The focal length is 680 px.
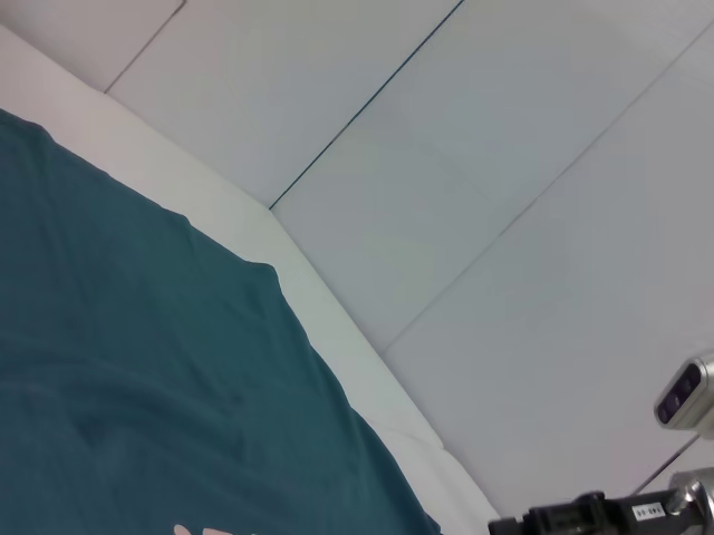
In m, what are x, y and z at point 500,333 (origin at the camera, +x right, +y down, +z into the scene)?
(0.210, 0.086, 0.951)

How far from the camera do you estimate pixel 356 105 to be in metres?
1.19

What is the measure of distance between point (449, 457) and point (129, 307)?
53.3 centimetres

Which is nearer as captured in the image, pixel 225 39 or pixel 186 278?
pixel 186 278

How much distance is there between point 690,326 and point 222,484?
2.089 ft

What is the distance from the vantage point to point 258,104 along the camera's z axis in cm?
109.4

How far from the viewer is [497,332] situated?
954 millimetres

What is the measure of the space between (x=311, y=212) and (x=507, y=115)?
37.0cm

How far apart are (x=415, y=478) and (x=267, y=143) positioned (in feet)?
2.13

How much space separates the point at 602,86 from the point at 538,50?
12.7 centimetres

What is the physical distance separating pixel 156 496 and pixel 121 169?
0.48 m

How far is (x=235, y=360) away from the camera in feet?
1.91

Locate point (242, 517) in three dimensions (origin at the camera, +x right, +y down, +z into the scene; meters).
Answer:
(-0.063, 0.145, 0.402)

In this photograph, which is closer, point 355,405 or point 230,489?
point 230,489

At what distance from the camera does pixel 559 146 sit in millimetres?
987

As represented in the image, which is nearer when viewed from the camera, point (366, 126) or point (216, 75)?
point (216, 75)

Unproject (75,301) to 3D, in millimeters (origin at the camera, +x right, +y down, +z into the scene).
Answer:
(-181, 19, 450)

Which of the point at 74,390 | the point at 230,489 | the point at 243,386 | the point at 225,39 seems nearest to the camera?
the point at 74,390

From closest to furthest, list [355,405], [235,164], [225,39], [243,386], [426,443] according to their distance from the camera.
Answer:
[243,386]
[355,405]
[426,443]
[225,39]
[235,164]

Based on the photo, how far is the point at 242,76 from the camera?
1.05 m

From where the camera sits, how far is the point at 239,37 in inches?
39.59

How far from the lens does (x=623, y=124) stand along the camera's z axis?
0.94 m

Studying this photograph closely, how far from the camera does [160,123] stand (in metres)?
1.03
